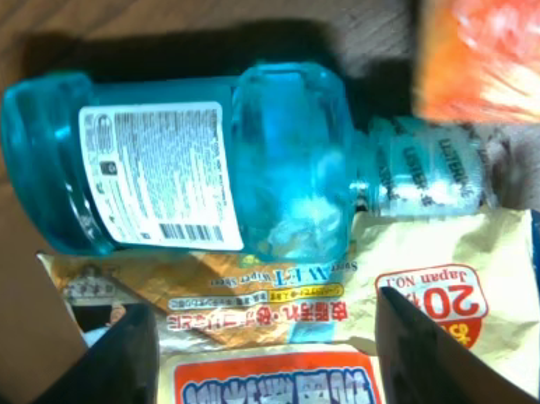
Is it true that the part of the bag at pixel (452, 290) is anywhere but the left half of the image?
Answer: yes
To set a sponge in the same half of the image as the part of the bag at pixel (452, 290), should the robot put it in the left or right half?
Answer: right
